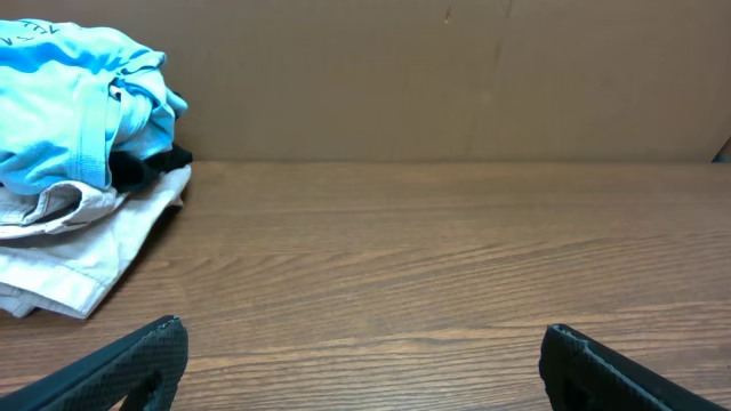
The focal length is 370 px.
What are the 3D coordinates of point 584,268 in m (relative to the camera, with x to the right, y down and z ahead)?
(0.253, 0.073, 0.430)

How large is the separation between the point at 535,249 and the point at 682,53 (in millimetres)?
528

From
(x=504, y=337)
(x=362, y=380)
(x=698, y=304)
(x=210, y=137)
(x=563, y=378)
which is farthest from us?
(x=210, y=137)

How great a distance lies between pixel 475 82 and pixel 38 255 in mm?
590

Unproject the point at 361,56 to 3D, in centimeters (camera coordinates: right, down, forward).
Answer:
(-0.8, -22.0, 54.3)

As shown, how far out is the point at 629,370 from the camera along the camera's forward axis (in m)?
0.068

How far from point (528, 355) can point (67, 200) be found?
0.396 metres

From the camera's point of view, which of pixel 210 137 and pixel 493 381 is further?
pixel 210 137

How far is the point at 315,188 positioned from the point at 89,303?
0.307 m

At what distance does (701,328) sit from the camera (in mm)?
362

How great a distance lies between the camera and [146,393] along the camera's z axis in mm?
82

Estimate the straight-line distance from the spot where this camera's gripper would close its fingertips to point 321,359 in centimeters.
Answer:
21.8

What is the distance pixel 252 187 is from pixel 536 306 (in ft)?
1.276

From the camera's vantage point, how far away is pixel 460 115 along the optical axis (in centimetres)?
63.5

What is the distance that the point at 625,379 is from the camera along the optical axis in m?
0.066

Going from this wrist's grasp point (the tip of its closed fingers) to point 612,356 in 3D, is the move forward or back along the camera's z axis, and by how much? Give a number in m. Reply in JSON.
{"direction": "back", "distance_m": 0.021}

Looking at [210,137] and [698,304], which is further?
[210,137]

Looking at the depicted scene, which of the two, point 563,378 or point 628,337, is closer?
point 563,378

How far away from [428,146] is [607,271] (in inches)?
13.24

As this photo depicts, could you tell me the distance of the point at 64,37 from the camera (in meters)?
0.323

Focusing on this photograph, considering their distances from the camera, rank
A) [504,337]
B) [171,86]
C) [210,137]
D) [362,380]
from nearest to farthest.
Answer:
[362,380]
[504,337]
[171,86]
[210,137]

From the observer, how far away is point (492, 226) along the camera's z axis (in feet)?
1.621

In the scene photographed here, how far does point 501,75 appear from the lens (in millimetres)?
609

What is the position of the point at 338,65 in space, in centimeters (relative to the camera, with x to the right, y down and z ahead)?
(-4.2, -20.7, 54.4)

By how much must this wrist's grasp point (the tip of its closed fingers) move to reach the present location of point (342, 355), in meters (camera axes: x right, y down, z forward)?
(-0.019, 0.086, 0.202)

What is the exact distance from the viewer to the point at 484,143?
2.230 feet

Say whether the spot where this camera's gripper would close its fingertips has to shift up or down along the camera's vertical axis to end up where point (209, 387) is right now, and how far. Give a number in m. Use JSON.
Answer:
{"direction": "down", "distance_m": 0.096}
